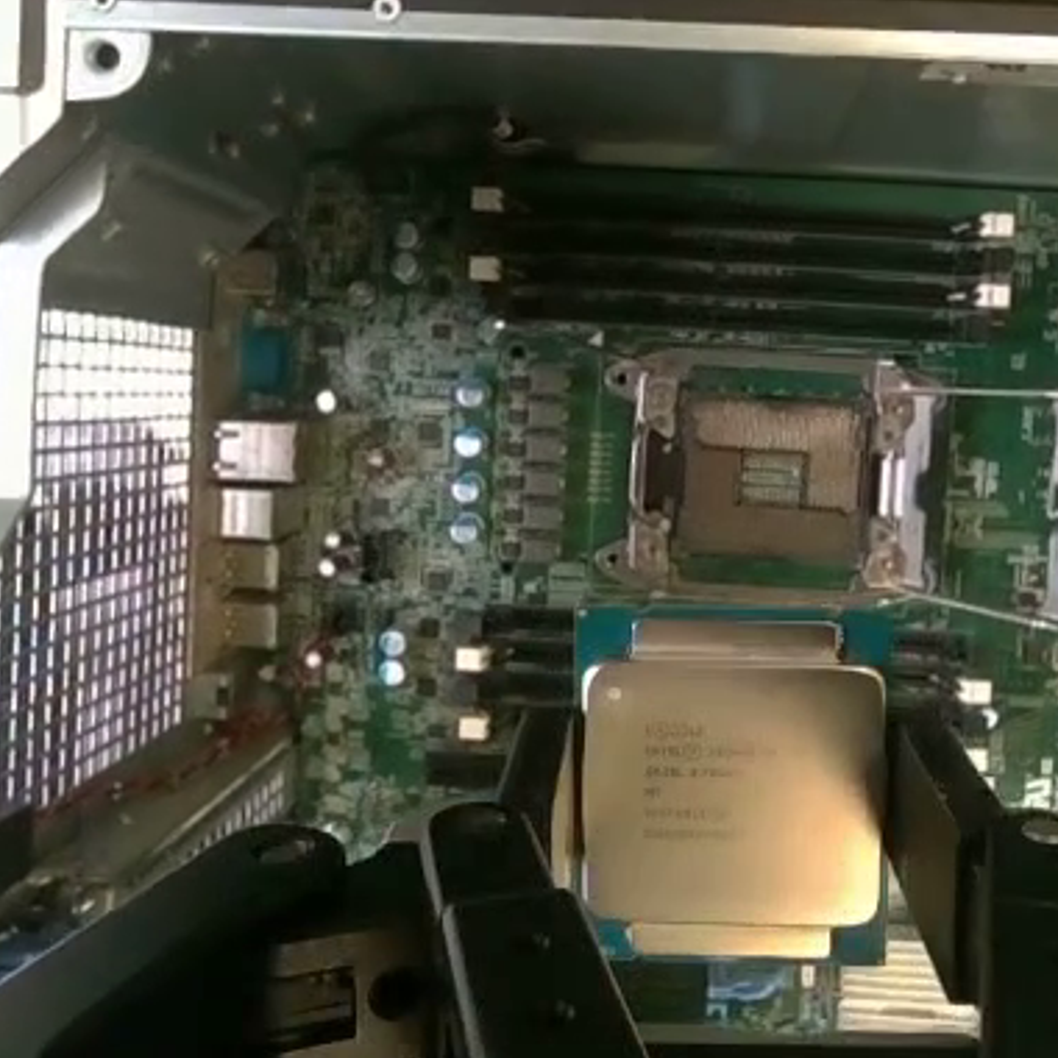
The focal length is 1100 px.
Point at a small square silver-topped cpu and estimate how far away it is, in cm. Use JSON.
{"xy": [733, 780], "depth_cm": 13.7}
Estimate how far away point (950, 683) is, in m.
0.33
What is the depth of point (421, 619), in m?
0.34
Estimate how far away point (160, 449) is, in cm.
28.6
